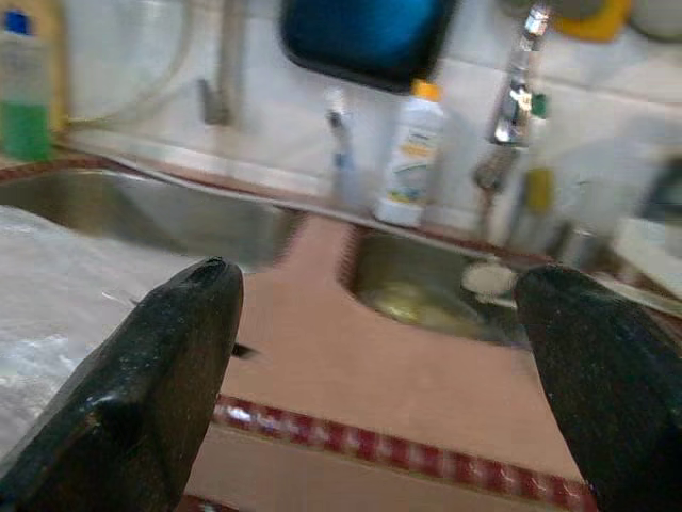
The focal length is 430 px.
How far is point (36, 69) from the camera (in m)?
0.598
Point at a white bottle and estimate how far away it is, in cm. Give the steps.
Pixel: (415, 156)
Endpoints: (394, 224), (432, 83)
Size in pixels = √((432 − 394)² + (224 − 83)²) = 146 px
Physical size ≈ 22.3 cm
Depth = focal length × physical size / size in pixels = 430 × 22.3 / 146 = 65.7 cm
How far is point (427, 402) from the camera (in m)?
0.297
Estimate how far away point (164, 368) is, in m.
0.061
